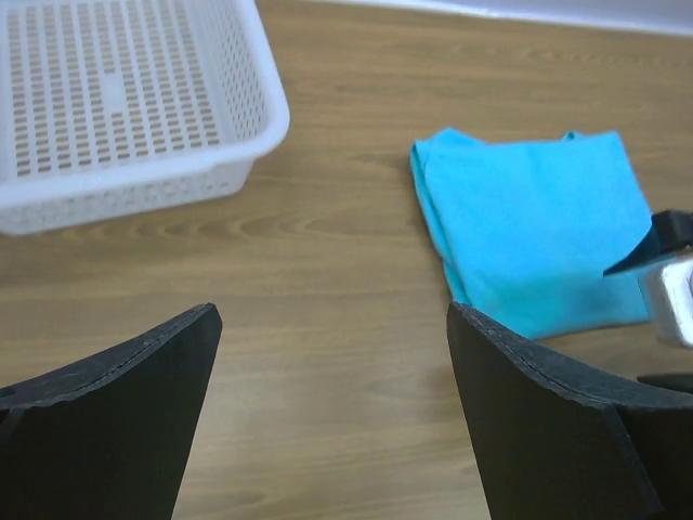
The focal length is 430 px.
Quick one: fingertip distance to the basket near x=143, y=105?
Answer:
35.4 cm
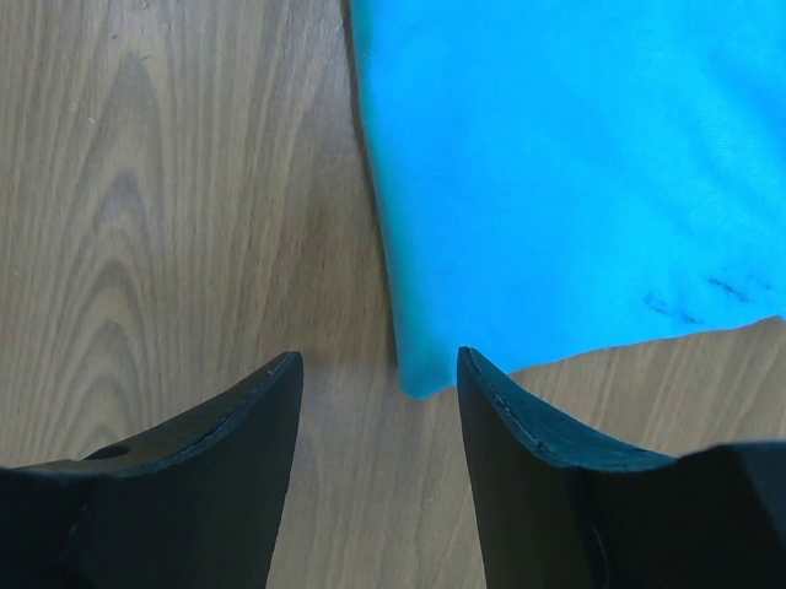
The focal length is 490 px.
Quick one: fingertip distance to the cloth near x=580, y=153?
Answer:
9.8 cm
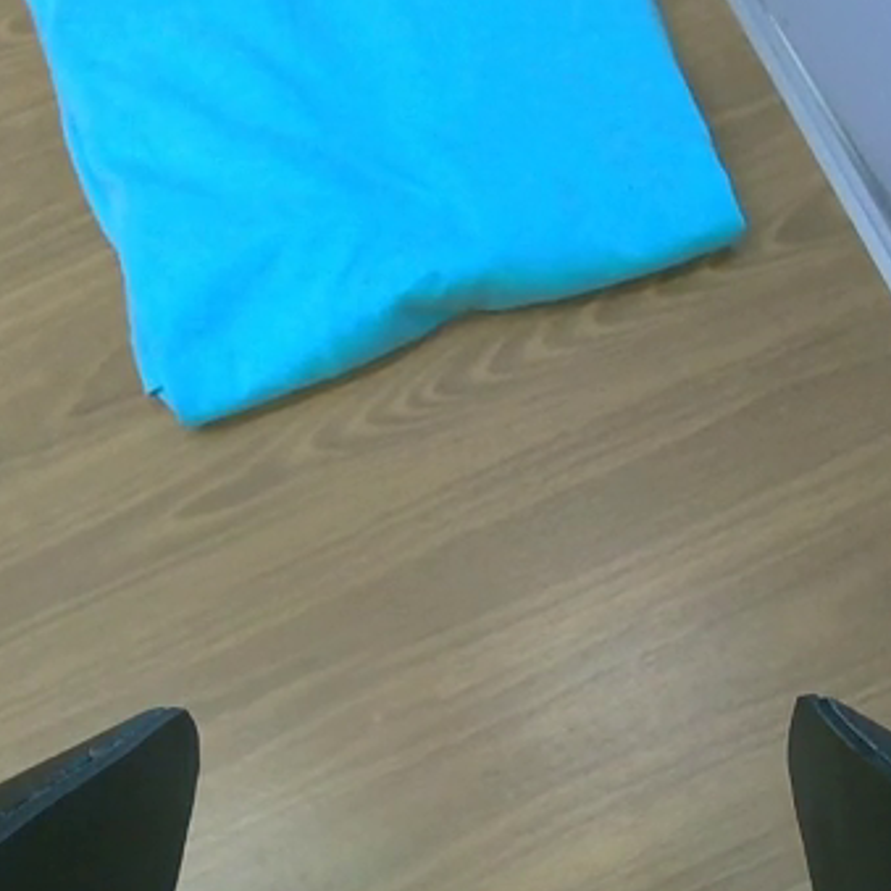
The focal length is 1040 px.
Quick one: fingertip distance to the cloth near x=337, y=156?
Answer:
31.2 cm
